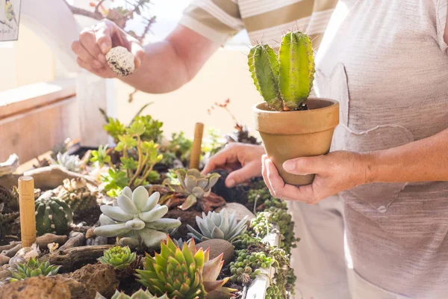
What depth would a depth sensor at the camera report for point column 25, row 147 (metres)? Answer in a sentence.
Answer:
Point column 25, row 147 lies at roughly 1.500 meters from the camera.
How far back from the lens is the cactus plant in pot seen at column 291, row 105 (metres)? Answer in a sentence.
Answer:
Looking through the camera, the cactus plant in pot seen at column 291, row 105 is about 1.004 meters away.
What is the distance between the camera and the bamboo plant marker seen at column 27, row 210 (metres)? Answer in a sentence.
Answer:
The bamboo plant marker seen at column 27, row 210 sits 1.009 meters from the camera.
